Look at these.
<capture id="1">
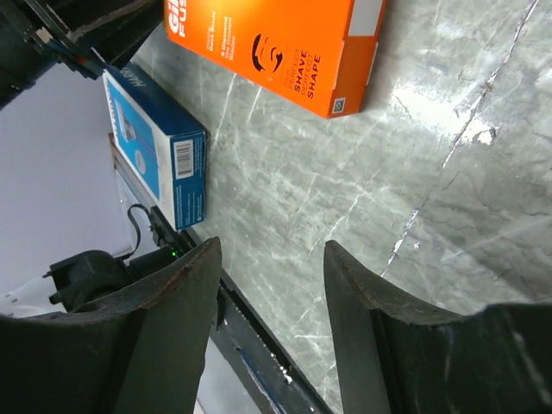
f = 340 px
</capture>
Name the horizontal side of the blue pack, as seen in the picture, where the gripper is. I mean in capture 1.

Right

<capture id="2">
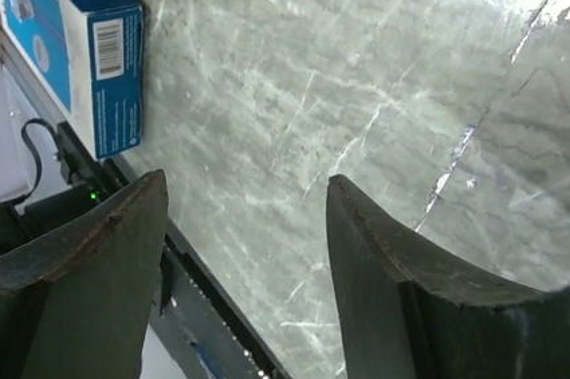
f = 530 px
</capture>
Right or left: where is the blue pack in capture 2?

Left

